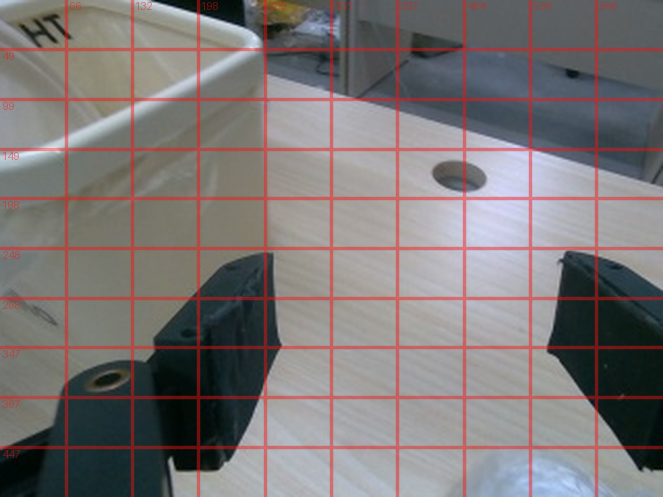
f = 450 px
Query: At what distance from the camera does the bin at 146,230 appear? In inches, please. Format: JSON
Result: {"answer_in": 8.3}
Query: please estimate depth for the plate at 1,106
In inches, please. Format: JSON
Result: {"answer_in": 9.7}
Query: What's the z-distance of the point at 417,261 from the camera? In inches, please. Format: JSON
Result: {"answer_in": 12.8}
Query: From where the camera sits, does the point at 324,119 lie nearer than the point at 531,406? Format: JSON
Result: {"answer": false}
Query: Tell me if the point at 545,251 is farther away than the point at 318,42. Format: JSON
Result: {"answer": false}
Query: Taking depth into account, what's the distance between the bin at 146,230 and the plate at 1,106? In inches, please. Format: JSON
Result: {"answer_in": 4.5}
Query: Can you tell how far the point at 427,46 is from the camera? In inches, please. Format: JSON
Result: {"answer_in": 87.9}
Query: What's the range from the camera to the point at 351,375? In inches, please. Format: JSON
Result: {"answer_in": 10.3}
